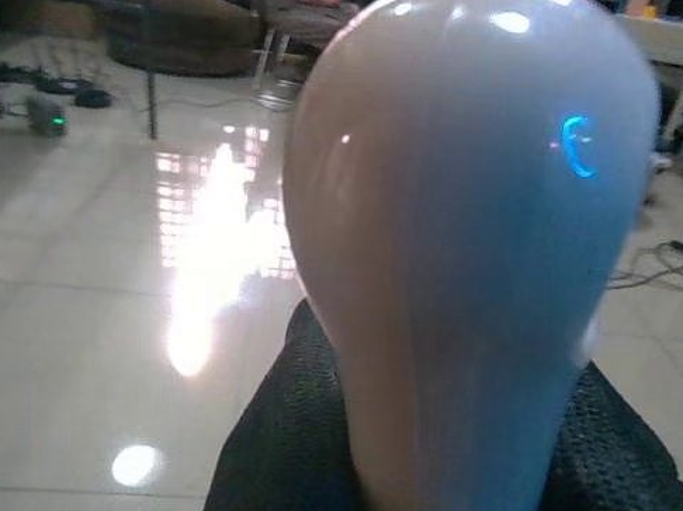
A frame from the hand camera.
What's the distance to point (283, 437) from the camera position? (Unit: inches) 2.3 in
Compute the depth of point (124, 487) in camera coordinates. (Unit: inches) 35.3 in
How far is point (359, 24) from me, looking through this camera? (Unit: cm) 6.3 cm
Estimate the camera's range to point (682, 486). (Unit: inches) 2.3 in
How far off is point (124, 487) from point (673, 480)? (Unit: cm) 97.9 cm
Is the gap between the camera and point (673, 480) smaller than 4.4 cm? No
